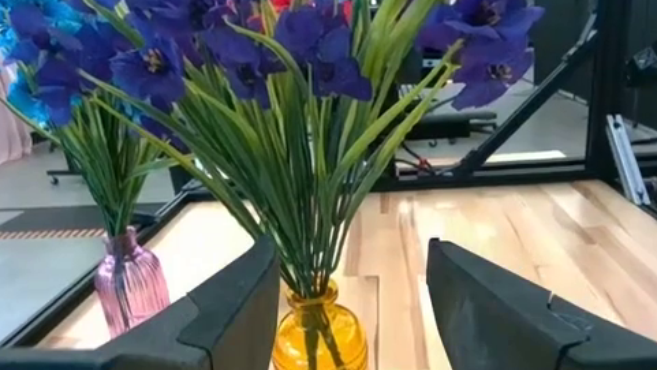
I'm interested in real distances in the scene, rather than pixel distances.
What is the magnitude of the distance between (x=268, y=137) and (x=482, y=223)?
0.50 metres

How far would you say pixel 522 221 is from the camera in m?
0.62

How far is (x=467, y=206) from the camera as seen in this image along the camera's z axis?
692mm

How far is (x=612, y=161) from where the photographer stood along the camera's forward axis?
717 mm

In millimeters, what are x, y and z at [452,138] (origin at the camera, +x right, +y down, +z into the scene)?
(297, -112, 1072)

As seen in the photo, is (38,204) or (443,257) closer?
(443,257)

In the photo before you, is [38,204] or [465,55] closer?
[465,55]

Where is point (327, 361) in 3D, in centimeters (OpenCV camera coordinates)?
(-0.1, 10.3, 26.0)

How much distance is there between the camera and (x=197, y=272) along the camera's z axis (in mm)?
580

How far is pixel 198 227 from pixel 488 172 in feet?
1.64

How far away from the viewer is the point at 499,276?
8.4 centimetres

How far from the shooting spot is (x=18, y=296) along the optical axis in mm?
2216

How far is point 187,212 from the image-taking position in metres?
0.79

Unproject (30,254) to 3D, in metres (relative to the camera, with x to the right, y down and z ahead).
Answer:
(-1.849, 0.433, 2.672)

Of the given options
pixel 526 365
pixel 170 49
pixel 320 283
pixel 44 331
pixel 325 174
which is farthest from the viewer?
pixel 44 331

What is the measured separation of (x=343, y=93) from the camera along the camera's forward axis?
0.18 meters

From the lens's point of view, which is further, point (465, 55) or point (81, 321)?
point (81, 321)

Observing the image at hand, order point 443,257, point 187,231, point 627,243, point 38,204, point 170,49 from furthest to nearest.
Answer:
1. point 38,204
2. point 187,231
3. point 627,243
4. point 170,49
5. point 443,257

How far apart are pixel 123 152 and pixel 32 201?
400.4 centimetres

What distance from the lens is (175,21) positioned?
0.16 m

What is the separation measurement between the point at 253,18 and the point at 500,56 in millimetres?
101

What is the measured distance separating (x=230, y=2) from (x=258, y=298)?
12.3 cm

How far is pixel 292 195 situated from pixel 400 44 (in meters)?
0.09
